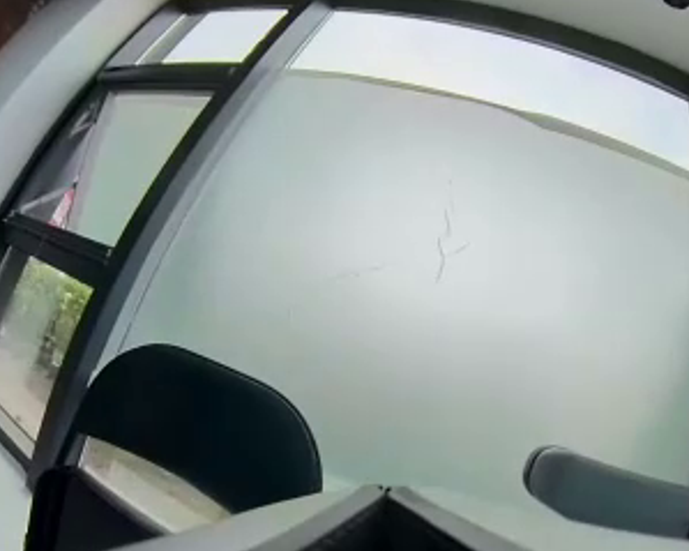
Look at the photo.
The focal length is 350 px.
Q1. Locate a chair and estimate the distance from the camera (m). Don't guess: give 'none' if it isn't shown.
A1. (178,436), 0.454 metres

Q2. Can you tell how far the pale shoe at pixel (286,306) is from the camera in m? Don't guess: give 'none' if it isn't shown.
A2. none

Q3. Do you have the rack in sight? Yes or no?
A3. No.

Q4. Taking 1.3 metres as the threshold, is pixel (284,388) beyond it from the camera? Yes or no?
A4. No.

